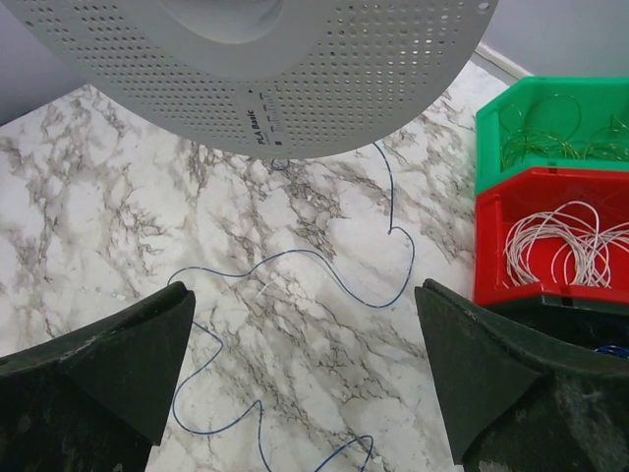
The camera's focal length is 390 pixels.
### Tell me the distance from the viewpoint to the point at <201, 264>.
~44 centimeters.

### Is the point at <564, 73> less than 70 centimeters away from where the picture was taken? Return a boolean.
True

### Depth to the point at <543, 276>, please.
~36 centimeters.

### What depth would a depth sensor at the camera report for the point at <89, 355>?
~8 centimeters.

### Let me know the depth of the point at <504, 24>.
~51 centimeters.

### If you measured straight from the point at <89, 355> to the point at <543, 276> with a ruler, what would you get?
~38 centimeters.

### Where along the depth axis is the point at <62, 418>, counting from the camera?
~7 centimeters.

